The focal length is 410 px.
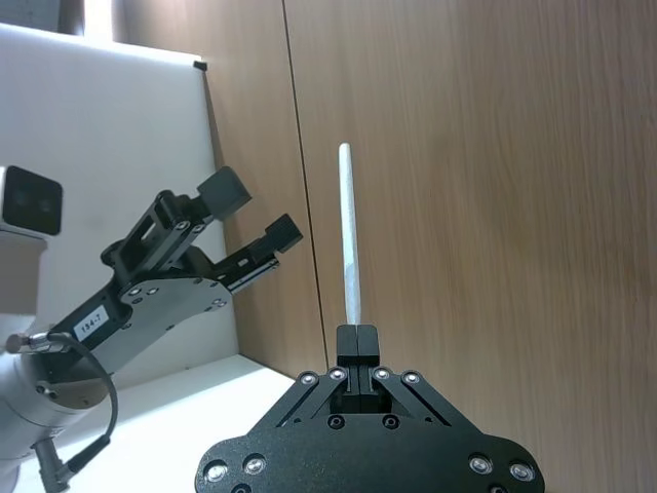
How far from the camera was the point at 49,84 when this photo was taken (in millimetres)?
702

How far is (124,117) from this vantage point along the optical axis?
77.6 cm

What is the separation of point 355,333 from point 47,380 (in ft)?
0.613

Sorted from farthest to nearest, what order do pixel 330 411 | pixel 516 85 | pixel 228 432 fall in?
pixel 228 432, pixel 516 85, pixel 330 411

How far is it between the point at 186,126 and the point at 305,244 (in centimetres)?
41.4

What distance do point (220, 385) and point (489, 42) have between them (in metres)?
0.677

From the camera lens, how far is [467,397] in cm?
44.1

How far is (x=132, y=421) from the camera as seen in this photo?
64.9 cm

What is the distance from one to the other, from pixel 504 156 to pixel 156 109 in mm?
706

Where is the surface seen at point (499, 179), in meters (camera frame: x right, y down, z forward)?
(0.158, -0.063, 0.375)

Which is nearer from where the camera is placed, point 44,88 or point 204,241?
point 44,88

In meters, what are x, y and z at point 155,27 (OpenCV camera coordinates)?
(-0.476, -0.597, 1.087)

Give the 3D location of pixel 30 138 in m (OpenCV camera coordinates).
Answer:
(-0.516, -0.186, 0.686)

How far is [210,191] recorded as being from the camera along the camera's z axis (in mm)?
184

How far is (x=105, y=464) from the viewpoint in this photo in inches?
21.38

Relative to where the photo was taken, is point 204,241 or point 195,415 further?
point 204,241

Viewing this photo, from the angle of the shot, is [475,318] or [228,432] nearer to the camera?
[475,318]

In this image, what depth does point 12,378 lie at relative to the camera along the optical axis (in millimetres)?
221

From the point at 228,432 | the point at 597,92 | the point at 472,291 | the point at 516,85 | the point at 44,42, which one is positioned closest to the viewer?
the point at 597,92

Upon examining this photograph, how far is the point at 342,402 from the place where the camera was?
0.144 m

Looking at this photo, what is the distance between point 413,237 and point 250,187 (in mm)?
408

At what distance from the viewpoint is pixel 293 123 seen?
63.2cm

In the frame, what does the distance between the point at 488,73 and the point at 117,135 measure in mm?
686
